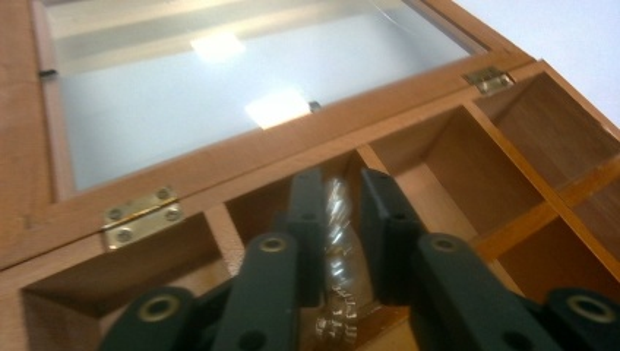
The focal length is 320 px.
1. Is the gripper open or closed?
It is mostly closed, with its fingers around a shiny, twisted item.
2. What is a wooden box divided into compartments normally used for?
Sorting and storing small items
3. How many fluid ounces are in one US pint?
16 fluid ounces
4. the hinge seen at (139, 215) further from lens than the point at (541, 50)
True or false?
false
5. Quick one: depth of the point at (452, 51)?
197 millimeters
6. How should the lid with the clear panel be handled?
Lower it gently by its wooden frame so the clear panel isn't knocked or cracked.
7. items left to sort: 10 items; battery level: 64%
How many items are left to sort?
There are 10 items left to sort.
